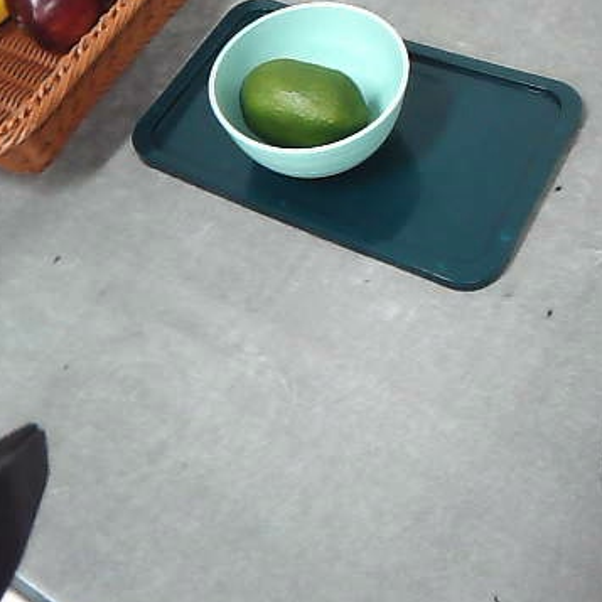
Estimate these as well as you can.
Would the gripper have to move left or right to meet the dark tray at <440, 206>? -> right
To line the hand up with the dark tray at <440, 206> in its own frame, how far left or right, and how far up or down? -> right: 6.9 cm, then down: 6.0 cm
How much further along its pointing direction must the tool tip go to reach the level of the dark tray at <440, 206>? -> about 33.3 cm
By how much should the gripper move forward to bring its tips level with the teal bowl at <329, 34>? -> about 40.1 cm
